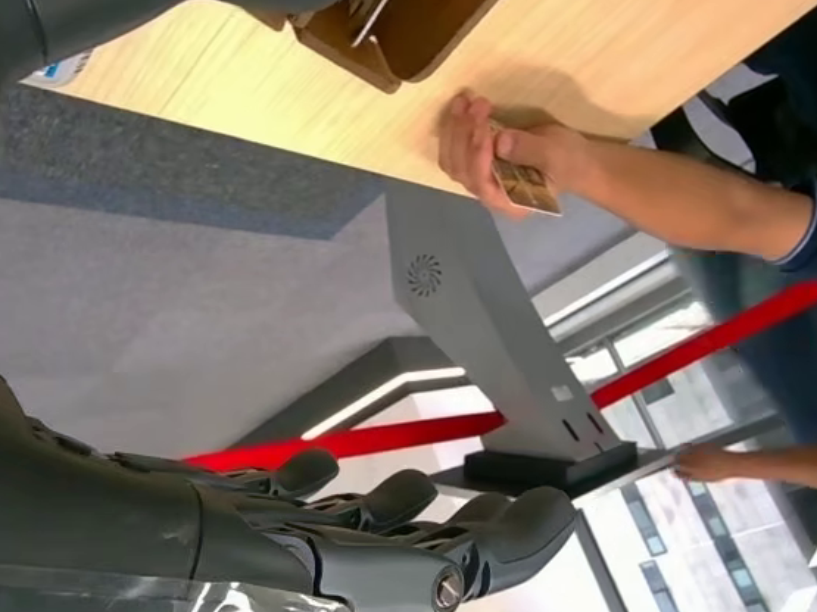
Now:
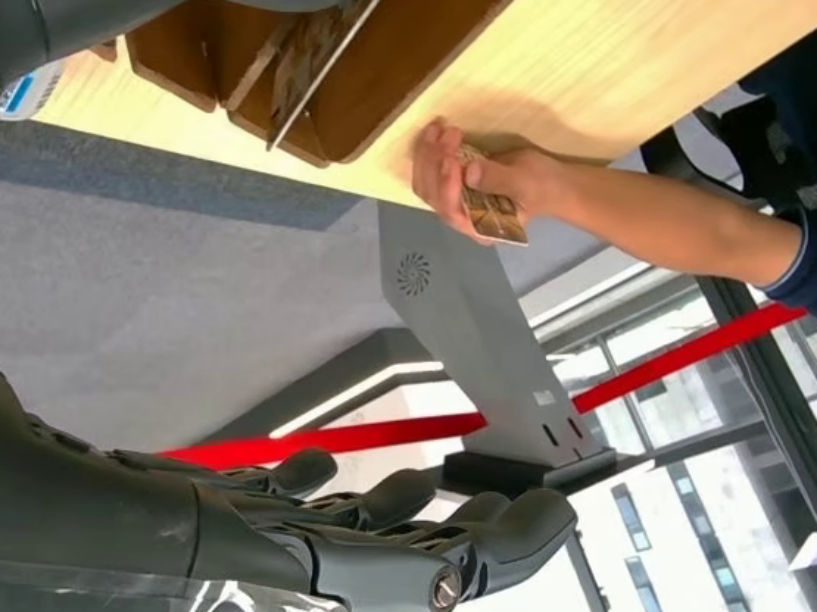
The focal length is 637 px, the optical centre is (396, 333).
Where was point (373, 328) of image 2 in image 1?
[381, 338]
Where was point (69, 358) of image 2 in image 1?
[79, 377]
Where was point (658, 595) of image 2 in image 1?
[676, 599]
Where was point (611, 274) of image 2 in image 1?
[615, 275]
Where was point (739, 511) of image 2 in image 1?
[754, 511]
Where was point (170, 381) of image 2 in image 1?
[179, 398]
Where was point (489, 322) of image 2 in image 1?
[502, 320]
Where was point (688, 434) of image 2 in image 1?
[698, 434]
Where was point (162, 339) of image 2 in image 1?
[171, 355]
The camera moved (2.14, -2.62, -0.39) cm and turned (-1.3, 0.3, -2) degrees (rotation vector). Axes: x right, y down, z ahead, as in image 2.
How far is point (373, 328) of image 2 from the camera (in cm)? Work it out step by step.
Same point in image 1: (381, 338)
Lens distortion: small
Without the rotation = (381, 338) rotated by (1.3, -0.3, 2) degrees = (378, 323)
Shift in x = 378 - 373 = 5 px, too small to triangulate
Depth by eye ≈ 346.6 cm
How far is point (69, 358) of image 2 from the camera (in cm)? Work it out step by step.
Same point in image 1: (79, 377)
Lens distortion: small
Without the rotation = (79, 377) rotated by (1.3, -0.3, 2) degrees = (74, 351)
Shift in y = 351 - 358 = -7 px, too small to triangulate
Depth by eye ≈ 259.6 cm
